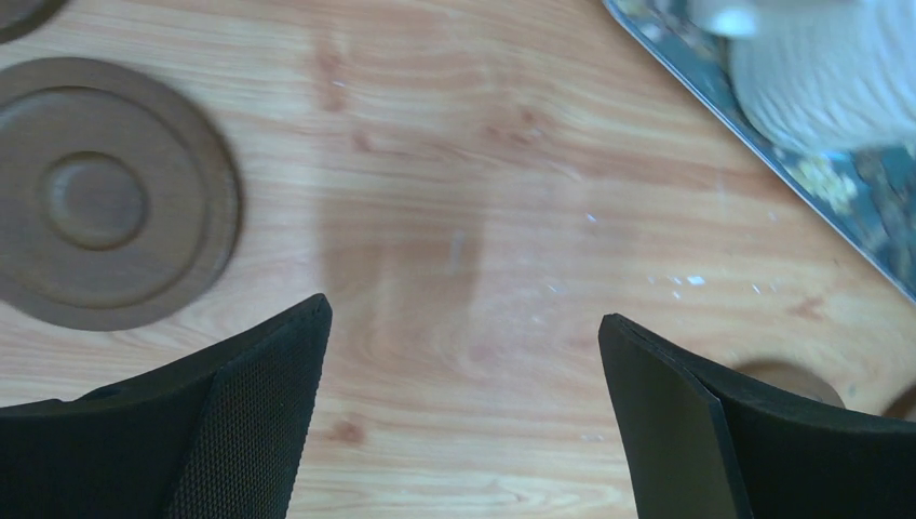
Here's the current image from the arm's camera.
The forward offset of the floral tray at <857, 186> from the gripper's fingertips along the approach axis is 11.4 centimetres.
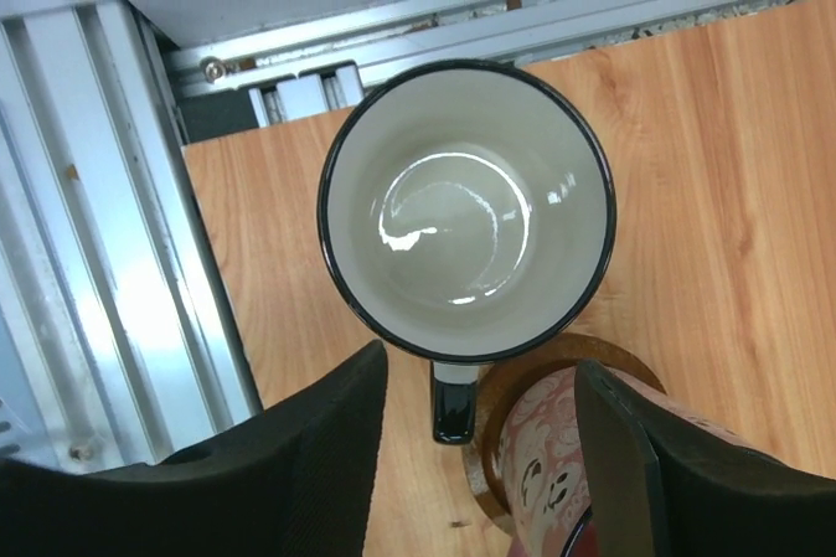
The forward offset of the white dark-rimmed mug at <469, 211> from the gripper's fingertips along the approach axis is 5.6 centimetres.
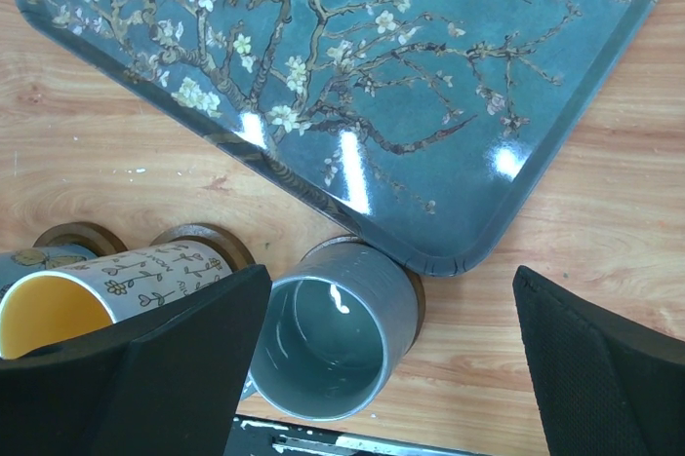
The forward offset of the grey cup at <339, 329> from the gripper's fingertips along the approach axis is 6.4 centimetres.
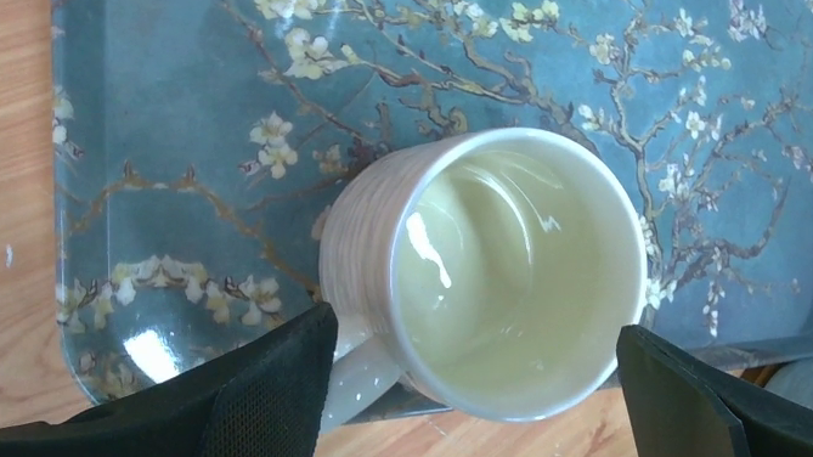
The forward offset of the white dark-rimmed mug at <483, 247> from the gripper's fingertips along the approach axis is 6.8 centimetres.
